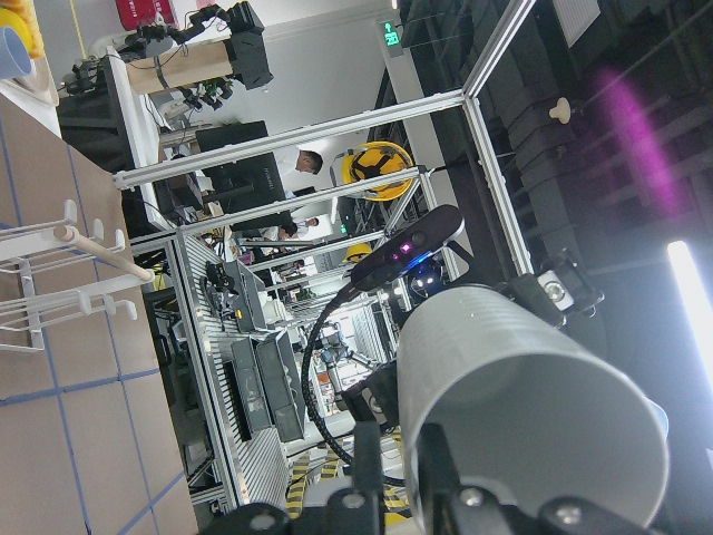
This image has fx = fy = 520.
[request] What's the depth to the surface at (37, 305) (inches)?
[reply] 25.5in.
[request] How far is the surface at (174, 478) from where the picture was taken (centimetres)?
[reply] 111.0cm.
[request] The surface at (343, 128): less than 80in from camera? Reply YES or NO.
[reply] YES.
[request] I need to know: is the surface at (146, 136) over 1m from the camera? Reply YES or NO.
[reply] YES.
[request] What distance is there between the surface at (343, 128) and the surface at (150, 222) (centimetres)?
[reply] 85.8cm.
